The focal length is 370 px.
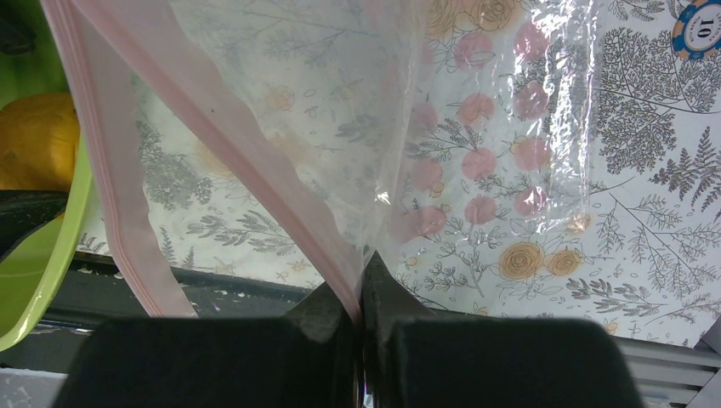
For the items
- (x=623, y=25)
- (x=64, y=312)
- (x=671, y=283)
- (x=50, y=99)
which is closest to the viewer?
(x=50, y=99)

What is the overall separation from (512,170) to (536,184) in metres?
0.025

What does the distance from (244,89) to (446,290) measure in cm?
23.4

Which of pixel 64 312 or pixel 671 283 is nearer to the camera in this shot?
pixel 64 312

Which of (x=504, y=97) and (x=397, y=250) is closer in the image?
(x=504, y=97)

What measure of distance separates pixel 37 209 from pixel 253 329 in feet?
0.735

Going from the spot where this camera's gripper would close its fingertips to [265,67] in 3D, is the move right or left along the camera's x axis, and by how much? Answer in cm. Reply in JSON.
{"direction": "left", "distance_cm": 6.4}

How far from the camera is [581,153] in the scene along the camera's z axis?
0.926 feet

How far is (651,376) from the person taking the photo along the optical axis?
0.397m

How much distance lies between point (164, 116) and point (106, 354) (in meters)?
0.259

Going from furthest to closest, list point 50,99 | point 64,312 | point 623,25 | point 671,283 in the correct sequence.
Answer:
point 671,283
point 64,312
point 623,25
point 50,99

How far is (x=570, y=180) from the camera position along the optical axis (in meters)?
0.291

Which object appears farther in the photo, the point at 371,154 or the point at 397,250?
the point at 397,250

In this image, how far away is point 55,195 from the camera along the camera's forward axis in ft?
0.649

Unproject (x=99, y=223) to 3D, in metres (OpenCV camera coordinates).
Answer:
(-0.206, 0.012, 0.283)

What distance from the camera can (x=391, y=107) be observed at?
25.9 cm

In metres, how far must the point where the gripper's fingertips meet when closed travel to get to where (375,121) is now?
0.139

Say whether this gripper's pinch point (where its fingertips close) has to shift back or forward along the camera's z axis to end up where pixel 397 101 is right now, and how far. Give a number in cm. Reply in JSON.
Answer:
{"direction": "forward", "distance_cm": 10.8}

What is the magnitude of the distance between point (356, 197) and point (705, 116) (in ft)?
0.891

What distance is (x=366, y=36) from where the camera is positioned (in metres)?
0.238

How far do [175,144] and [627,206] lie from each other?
36.1 cm

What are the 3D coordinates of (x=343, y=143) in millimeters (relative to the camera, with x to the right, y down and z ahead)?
(-15, -47, 268)

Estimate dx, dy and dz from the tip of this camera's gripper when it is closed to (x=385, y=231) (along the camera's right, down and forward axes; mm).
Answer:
(18, 1, 152)

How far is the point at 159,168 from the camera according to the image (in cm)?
26.7

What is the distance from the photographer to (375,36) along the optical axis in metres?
0.239

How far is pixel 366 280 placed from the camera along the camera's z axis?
0.105 metres

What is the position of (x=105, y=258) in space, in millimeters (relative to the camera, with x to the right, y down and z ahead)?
(-211, 41, 297)
